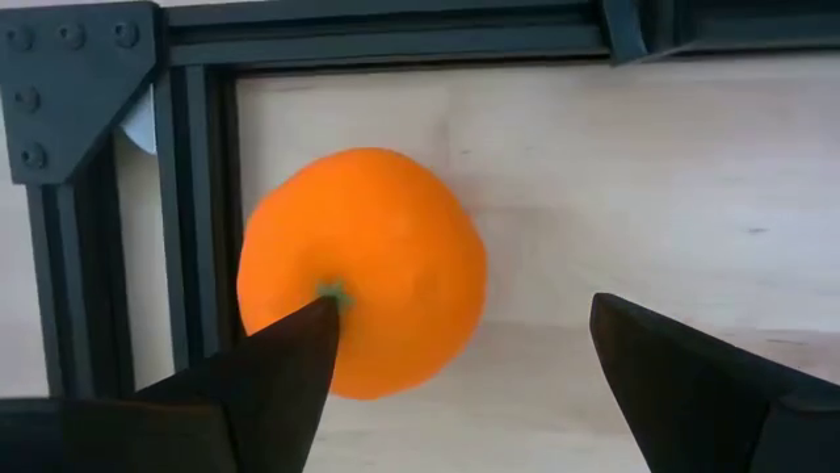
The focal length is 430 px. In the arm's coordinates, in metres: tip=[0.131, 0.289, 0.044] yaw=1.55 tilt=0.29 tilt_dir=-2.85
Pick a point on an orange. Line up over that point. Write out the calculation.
Orange: at (360, 231)
Going straight down, the gripper lands at: (463, 304)
Error right in the picture ~ -0.027 m
Error up in the picture ~ 0.021 m
Picture right, in the arm's axes = (cos(yaw), sin(yaw)) = (cos(1.55), sin(1.55)) = (0.021, 1.000)
Picture up, in the arm's axes = (-sin(yaw), cos(yaw)) = (-1.000, 0.021)
Move = error right * picture right + error up * picture up = -0.027 * (0.021, 1.000) + 0.021 * (-1.000, 0.021) = (-0.022, -0.027) m
Goal = tip + move = (0.131, 0.289) + (-0.022, -0.027) = (0.109, 0.262) m
Distance to move = sqrt((-0.022)**2 + (-0.027)**2) = 0.035 m
Lined up before the move (within 0.02 m)? 0.035 >= 0.02, so no
